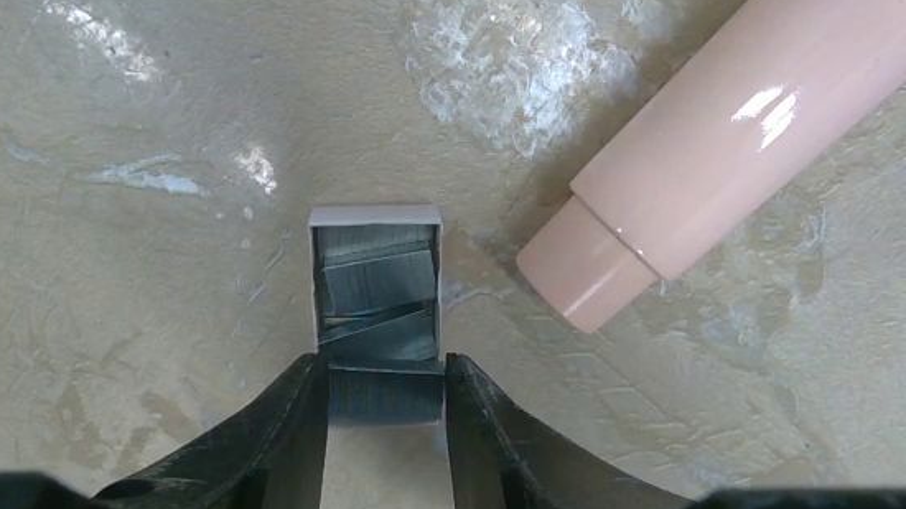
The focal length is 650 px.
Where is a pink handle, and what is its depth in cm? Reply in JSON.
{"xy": [709, 116], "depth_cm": 12.5}
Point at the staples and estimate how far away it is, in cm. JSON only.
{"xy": [376, 289], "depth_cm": 15.4}
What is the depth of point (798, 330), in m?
0.171
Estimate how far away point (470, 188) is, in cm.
15.4
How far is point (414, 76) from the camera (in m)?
0.144
